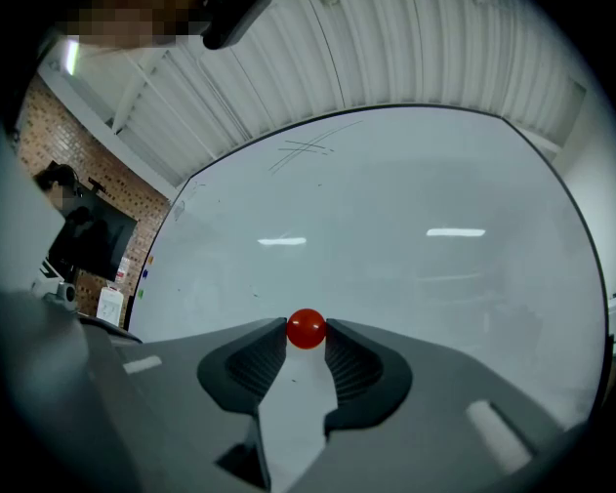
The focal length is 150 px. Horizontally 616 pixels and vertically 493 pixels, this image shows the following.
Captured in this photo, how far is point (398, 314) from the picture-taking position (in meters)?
0.11

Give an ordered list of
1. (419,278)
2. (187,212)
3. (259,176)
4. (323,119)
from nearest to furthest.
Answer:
1. (419,278)
2. (259,176)
3. (323,119)
4. (187,212)

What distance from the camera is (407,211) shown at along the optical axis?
142 mm

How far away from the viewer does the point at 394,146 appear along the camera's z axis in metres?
0.19

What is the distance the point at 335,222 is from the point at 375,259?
0.205 feet

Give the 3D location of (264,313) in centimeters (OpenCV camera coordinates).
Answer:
(-4.7, 7.3, 14.8)

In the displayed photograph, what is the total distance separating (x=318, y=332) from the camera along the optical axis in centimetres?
10.2

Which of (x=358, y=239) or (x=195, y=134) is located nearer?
(x=358, y=239)

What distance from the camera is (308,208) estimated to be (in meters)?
0.19

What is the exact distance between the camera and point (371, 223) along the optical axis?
0.499 ft

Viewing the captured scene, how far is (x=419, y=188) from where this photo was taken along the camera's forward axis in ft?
0.48

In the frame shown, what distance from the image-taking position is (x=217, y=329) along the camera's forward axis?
0.16 m

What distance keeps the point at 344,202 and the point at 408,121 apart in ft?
0.86

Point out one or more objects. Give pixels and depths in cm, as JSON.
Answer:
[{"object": "whiteboard", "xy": [433, 260], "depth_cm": 11.3}, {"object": "red magnet", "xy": [307, 328], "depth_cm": 10.2}]

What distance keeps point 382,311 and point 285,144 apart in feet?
1.25

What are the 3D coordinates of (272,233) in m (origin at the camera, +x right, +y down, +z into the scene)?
(-0.047, -0.017, 0.194)

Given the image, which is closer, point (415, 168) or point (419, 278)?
point (419, 278)

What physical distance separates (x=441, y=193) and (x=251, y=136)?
1.93 m
